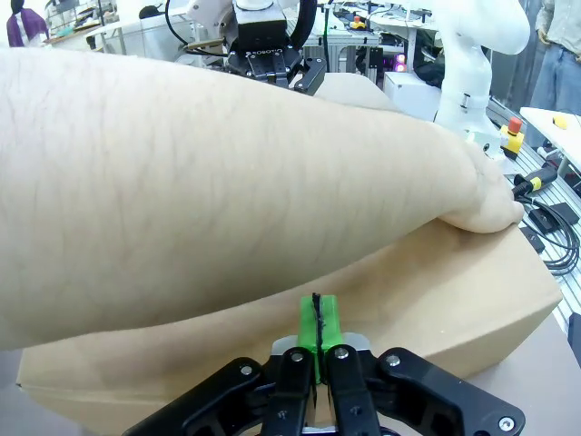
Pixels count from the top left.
[request] Quick one: depth of the spot at pixel (450, 239)? Roughly is fine. Say it as you would aloud.
[reply] Two hundred eighteen millimetres.
[request] Work out how far the spot at pixel (509, 217) is from the camera's viewpoint. Roughly is fine. Say it as you would aloud.
[reply] Two hundred fourteen millimetres.
[request] Which one's nearer, the spot at pixel (436, 44) or the spot at pixel (215, 420)?
[reply] The spot at pixel (215, 420).
